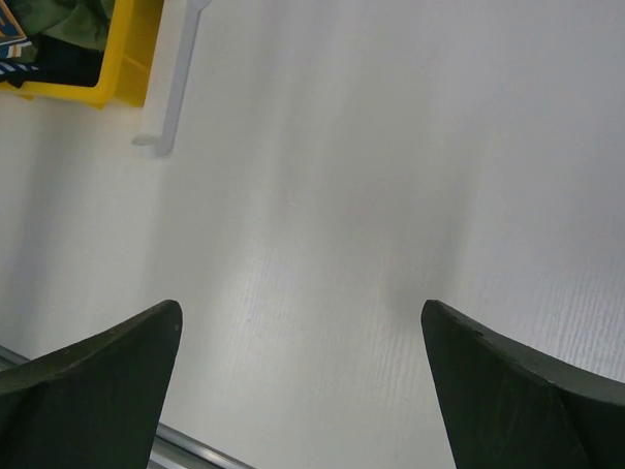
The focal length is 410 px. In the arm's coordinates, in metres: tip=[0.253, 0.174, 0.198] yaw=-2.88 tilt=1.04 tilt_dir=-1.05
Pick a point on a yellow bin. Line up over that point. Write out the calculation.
Yellow bin: at (135, 20)
Going straight down, the gripper lands at: (395, 301)
Error right in the picture: about -0.237 m
Error up in the picture: about 0.268 m
Picture right, in the arm's axes = (cos(yaw), sin(yaw)) = (cos(-2.88), sin(-2.88)) = (-0.966, -0.259)
Picture up, in the arm's axes = (-sin(yaw), cos(yaw)) = (0.259, -0.966)
Move = error right * picture right + error up * picture up = -0.237 * (-0.966, -0.259) + 0.268 * (0.259, -0.966) = (0.298, -0.198) m
Target = tip + move = (0.253, 0.174) + (0.298, -0.198) = (0.551, -0.024) m
Length of the move = sqrt(0.298^2 + (-0.198)^2) = 0.358 m
Lined up to begin with (within 0.02 m)? 0.358 >= 0.02, so no
